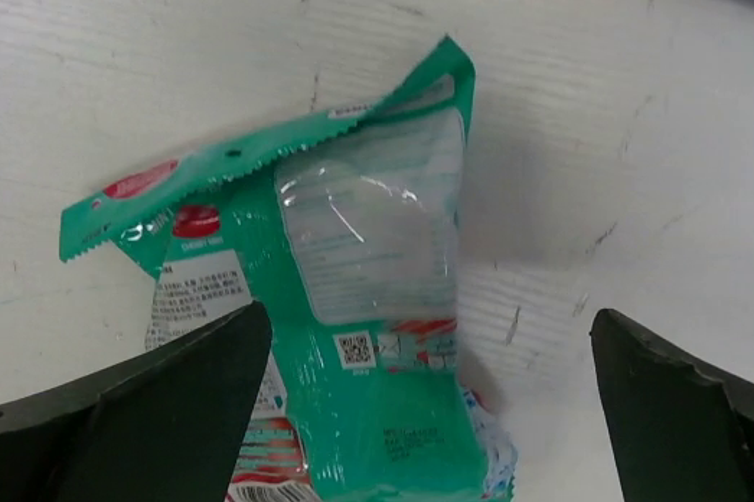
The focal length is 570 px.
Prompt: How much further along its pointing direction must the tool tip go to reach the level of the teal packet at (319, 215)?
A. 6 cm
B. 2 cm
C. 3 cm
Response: C

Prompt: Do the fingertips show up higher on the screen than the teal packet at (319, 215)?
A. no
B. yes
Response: A

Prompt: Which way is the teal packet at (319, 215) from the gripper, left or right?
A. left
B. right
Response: A

